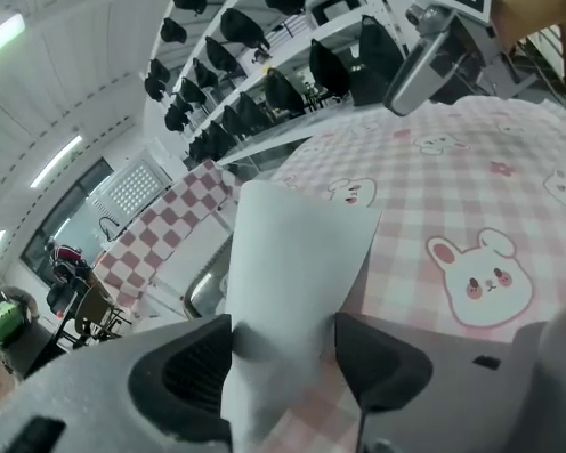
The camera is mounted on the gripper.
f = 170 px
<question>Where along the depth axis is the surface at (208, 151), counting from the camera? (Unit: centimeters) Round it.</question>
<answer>146</answer>
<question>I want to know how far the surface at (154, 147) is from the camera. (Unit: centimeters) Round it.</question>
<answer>367</answer>
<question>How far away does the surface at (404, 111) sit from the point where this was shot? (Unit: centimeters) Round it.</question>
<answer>14</answer>
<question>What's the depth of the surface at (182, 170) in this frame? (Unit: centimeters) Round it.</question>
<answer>410</answer>
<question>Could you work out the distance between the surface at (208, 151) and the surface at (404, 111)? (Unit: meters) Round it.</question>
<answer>1.66</answer>
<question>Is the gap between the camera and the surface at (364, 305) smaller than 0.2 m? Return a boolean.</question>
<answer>True</answer>
